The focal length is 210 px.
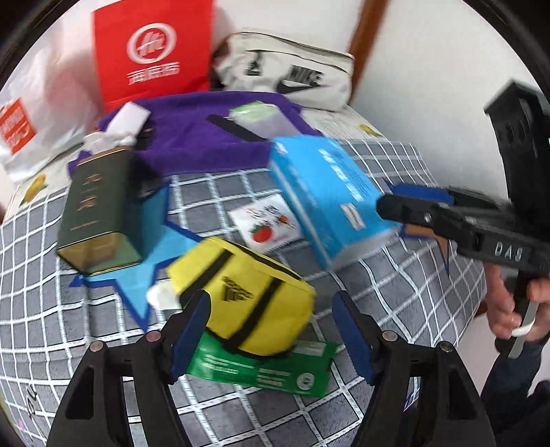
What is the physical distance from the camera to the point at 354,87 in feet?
2.00

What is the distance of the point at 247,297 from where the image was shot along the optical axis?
0.487 ft

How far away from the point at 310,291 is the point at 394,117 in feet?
2.12

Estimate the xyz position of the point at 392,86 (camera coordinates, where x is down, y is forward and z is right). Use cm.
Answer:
(-43.6, 48.7, 36.5)

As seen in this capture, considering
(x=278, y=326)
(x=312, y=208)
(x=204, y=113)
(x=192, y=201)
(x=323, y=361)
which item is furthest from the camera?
(x=204, y=113)

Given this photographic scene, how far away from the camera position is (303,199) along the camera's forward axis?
21.4cm

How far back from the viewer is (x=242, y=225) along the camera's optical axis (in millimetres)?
222

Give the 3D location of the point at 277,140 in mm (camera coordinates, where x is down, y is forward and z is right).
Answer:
(-100, 240, 3)

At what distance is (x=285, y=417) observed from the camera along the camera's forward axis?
122mm

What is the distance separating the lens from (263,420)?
11.8 centimetres

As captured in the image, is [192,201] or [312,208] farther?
[192,201]

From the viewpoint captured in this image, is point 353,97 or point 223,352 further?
point 353,97

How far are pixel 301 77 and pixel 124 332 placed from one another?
521mm

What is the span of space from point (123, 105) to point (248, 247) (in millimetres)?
382

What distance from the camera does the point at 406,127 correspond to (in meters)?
0.51

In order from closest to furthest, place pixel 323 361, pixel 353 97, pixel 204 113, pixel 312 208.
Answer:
pixel 323 361, pixel 312 208, pixel 204 113, pixel 353 97

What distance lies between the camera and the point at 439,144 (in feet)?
1.39

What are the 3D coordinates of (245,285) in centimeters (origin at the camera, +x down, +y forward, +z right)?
(4.7, 15.5, -2.2)

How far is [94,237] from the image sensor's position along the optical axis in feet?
0.40

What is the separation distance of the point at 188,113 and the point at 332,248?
350 mm

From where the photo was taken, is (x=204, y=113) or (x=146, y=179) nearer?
(x=146, y=179)

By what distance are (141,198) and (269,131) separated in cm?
21.0

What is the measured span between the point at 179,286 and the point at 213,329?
40mm
